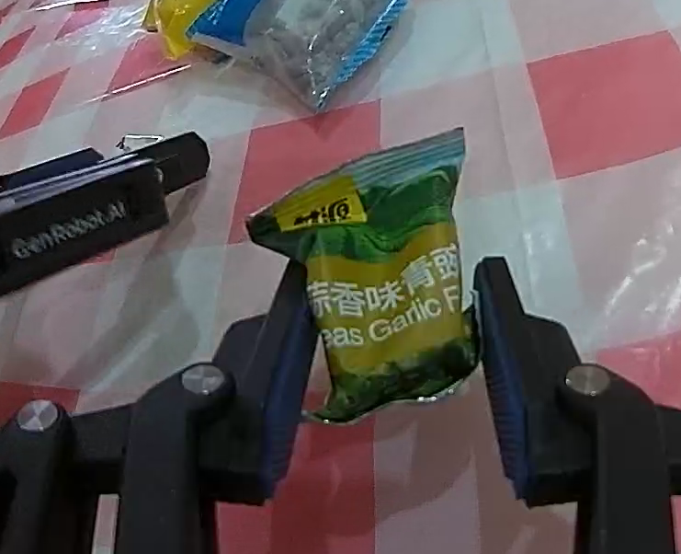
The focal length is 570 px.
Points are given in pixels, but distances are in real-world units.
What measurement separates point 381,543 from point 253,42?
185mm

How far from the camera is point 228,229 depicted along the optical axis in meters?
0.199

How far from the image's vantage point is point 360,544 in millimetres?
130

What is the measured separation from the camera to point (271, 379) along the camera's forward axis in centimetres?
9.0

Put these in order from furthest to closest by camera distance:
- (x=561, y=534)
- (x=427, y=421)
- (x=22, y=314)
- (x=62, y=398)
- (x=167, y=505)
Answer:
(x=22, y=314) > (x=62, y=398) > (x=427, y=421) > (x=561, y=534) > (x=167, y=505)

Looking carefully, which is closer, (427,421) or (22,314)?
(427,421)

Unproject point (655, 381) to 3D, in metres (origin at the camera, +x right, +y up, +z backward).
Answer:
(0.072, -0.029, -0.119)

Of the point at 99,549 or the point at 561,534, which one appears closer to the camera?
the point at 561,534

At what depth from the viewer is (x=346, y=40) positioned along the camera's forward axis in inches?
7.91

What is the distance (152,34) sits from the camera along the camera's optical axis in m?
0.307

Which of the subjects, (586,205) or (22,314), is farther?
(22,314)

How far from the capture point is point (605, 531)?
0.057 m

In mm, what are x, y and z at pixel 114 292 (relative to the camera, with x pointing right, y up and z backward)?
(-86, -9, -207)

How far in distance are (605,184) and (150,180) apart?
0.417 ft

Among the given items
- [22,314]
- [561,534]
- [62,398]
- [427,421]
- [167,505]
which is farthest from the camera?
[22,314]

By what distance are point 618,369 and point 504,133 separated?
85 mm

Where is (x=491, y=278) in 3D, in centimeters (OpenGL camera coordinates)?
(2.9, -0.1, -10.9)

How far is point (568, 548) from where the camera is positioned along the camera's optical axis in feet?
0.360

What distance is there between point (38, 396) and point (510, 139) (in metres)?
0.197

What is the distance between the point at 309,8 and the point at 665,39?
13.7 centimetres

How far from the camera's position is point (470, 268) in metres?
0.155

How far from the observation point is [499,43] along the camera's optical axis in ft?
0.630

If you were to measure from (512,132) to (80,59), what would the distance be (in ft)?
0.984
